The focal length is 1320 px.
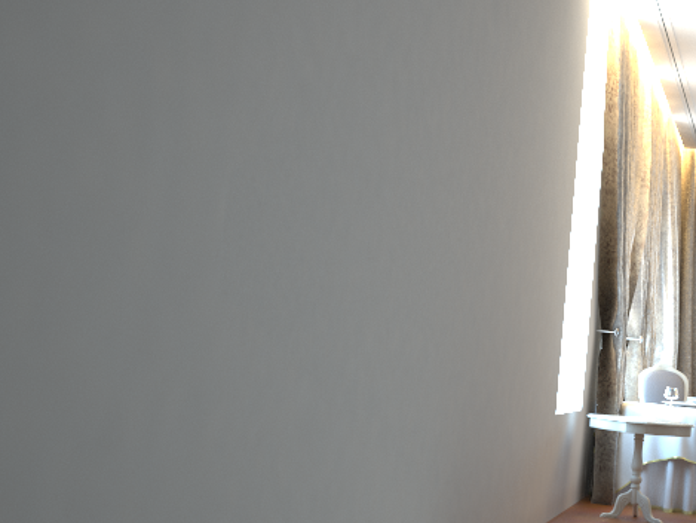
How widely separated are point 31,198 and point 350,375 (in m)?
2.26

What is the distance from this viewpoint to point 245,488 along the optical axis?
13.0 ft

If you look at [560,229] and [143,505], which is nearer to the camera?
[143,505]

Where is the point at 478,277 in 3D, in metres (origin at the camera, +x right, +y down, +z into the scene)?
(0.67, 0.08, 6.74)

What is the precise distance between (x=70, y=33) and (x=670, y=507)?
8.95 m

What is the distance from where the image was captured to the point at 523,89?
749 cm

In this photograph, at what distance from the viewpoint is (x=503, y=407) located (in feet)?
25.0

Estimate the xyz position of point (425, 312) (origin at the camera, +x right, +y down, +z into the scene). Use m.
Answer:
(0.34, 0.22, 5.77)

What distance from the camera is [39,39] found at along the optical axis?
271 cm

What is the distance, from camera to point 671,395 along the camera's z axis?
11.6 metres

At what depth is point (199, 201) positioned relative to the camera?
3493 mm

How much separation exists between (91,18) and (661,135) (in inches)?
479

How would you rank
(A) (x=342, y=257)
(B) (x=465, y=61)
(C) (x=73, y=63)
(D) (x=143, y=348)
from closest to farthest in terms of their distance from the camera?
(C) (x=73, y=63) < (D) (x=143, y=348) < (A) (x=342, y=257) < (B) (x=465, y=61)

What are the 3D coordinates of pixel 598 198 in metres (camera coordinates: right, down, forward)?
(2.11, -0.53, 10.92)

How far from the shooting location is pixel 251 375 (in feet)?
12.9

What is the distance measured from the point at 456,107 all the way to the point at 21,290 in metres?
3.57

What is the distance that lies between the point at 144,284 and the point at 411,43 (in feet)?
7.67

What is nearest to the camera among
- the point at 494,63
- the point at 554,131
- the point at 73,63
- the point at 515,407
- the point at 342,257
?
the point at 73,63

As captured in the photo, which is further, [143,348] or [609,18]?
[609,18]

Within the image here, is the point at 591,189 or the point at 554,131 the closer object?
the point at 554,131

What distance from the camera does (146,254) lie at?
3234 millimetres

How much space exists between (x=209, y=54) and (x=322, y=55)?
87 centimetres

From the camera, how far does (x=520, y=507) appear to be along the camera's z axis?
8.39 meters
